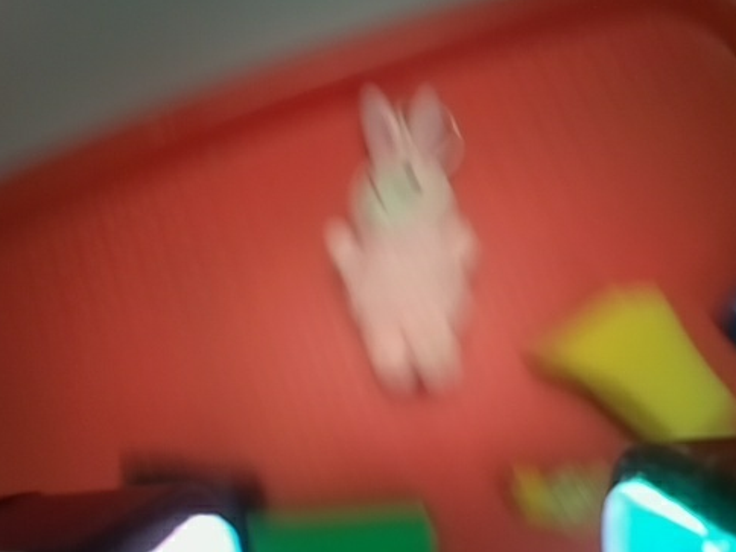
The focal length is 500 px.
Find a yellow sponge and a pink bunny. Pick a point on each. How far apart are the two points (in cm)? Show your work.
Yellow sponge: pixel (625, 348), depth ≈ 16.0 cm
Pink bunny: pixel (405, 265), depth ≈ 16.1 cm
Offset across the image ≈ 7.6 cm
Depth offset = 16.1 − 16.0 = 0.1 cm
Straight-line distance = √(offset across the image² + depth offset²) = √(7.6² + 0.1²) = 7.6 cm
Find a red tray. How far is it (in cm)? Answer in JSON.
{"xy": [155, 297], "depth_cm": 18.4}
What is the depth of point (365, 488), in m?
0.18
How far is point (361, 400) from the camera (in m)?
0.18
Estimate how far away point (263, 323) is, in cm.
18.5
